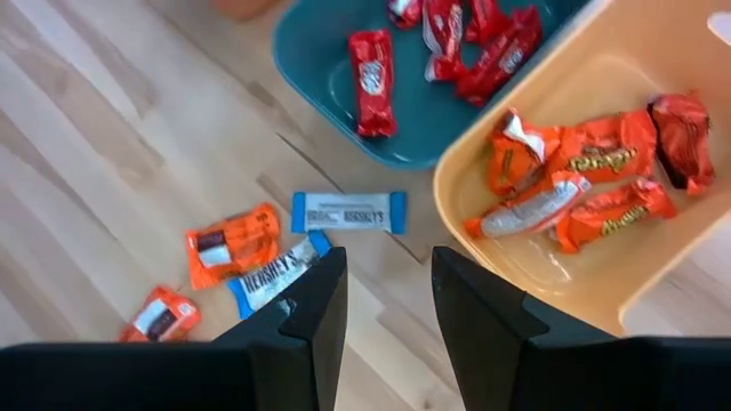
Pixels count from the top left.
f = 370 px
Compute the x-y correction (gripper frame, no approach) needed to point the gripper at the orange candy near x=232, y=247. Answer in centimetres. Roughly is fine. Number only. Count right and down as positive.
[-12, 9]

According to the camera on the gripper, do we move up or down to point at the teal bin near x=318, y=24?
up

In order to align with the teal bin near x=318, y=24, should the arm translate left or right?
left

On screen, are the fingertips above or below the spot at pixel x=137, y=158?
below

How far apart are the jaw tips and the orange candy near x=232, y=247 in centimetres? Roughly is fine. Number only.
23

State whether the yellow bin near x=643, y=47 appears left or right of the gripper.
right

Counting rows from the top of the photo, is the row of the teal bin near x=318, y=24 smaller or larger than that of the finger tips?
smaller

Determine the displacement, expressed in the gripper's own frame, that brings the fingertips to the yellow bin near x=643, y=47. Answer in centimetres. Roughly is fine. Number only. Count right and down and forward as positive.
[19, -7, 18]

